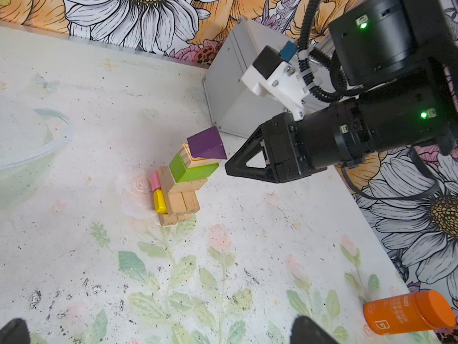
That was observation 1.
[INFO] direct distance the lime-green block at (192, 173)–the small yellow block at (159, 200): 6.9 cm
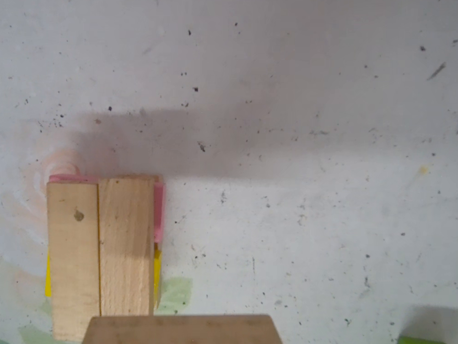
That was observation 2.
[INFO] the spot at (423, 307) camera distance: 20.0 cm
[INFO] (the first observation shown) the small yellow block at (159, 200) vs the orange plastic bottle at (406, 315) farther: the orange plastic bottle
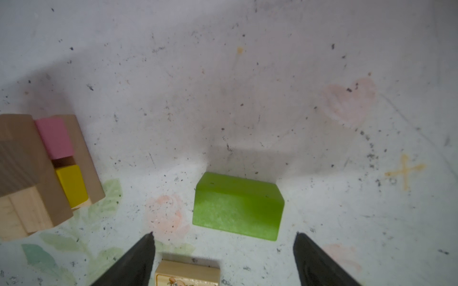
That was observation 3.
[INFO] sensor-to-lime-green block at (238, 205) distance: 10.8 cm
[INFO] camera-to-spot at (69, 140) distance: 12.9 cm
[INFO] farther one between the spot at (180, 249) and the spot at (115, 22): the spot at (180, 249)
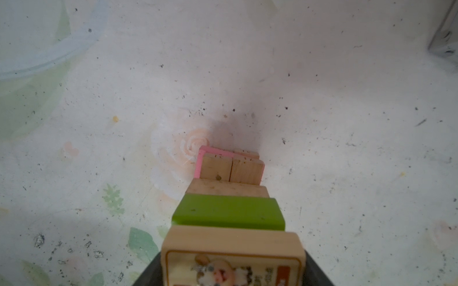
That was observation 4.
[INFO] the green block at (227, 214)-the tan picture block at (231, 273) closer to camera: the tan picture block
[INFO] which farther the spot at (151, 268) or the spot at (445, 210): the spot at (445, 210)
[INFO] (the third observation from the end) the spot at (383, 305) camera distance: 19.8 cm
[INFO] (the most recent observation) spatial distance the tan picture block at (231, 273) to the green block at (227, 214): 3.1 cm
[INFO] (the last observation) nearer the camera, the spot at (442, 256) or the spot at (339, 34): the spot at (339, 34)
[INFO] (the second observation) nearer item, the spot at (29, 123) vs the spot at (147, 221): the spot at (147, 221)
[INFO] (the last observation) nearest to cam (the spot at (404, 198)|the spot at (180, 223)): the spot at (180, 223)
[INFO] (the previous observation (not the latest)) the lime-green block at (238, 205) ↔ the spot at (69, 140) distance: 14.3 cm
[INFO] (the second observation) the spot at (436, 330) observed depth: 20.2 cm
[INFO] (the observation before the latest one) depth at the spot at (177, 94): 12.8 cm
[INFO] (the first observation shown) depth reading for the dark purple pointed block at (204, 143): 35.5 cm
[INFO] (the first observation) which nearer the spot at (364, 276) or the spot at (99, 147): the spot at (99, 147)
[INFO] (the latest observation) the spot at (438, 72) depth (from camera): 18.1 cm
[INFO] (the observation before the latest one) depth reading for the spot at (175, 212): 14.9 cm
